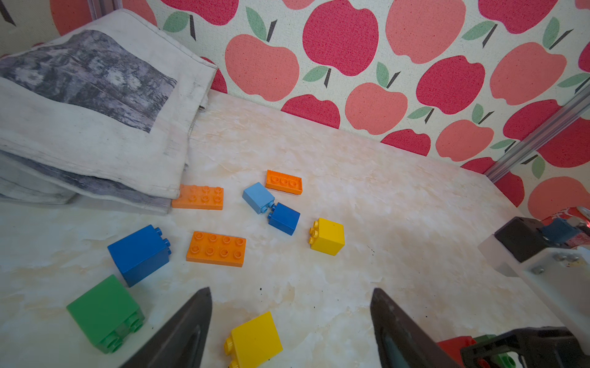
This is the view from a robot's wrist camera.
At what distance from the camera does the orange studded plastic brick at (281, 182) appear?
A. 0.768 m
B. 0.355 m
B
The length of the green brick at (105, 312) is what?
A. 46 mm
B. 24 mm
A
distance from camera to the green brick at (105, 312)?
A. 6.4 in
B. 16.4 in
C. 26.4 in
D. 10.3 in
A
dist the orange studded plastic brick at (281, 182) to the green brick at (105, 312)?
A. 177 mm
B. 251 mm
B
